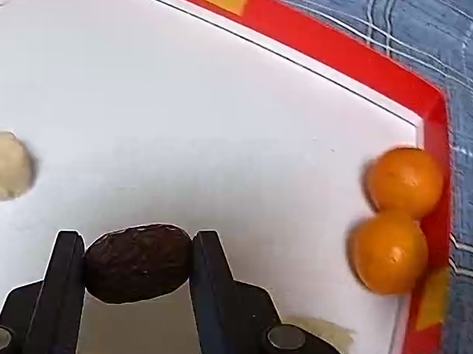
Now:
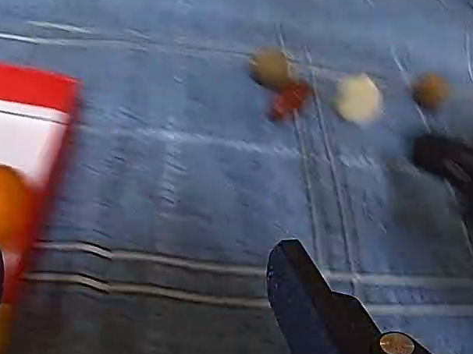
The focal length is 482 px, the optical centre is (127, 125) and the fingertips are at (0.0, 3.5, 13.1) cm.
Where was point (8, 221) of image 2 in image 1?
[432, 203]
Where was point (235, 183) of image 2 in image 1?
out of view
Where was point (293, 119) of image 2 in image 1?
out of view
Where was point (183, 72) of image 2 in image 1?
out of view
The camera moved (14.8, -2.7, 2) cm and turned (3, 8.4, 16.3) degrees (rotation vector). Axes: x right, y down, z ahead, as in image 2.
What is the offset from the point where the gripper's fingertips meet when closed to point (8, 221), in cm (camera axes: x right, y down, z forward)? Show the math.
In image 1: (432, 203)
Lens distortion: too large to triangulate
Depth: about 16.6 cm
Right of the camera = (x - centre x) * depth / focal length = (8 - 127) * 16.6 / 482 = -4.1 cm
Down from the camera = (y - centre y) * depth / focal length = (221 - 125) * 16.6 / 482 = 3.3 cm
From the fingertips = (right, down, depth) - fingertips = (-4.1, 3.3, 16.6) - (0.0, 3.5, 13.1) = (-4.1, -0.2, 3.5) cm
Would closing now pinch that exact spot? no
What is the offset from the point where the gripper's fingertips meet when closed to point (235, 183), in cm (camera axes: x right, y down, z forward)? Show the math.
In image 1: out of view, so can't triangulate
Depth: about 21.6 cm
Right of the camera: about 5.0 cm
Down from the camera: about 2.6 cm
From the fingertips = (right, down, depth) - fingertips = (5.0, 2.6, 21.6) - (0.0, 3.5, 13.1) = (5.0, -0.9, 8.5) cm
Would closing now pinch that exact spot? no
